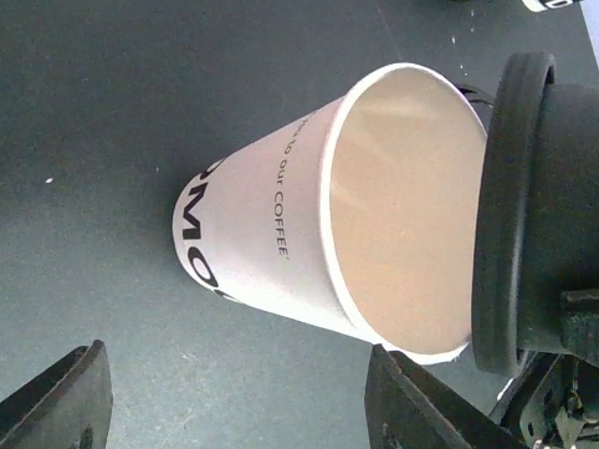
Input: If the gripper pulled the black lid seen at 553,203 sideways toward itself, which way would the black lid seen at 553,203 slide, left or right, from the camera's view?
[A] left
[B] right
Output: A
Input: If I nudge the black lid seen at 553,203 horizontally to decrease its separation from the gripper, does it move right or left?
[A] right
[B] left
Output: B
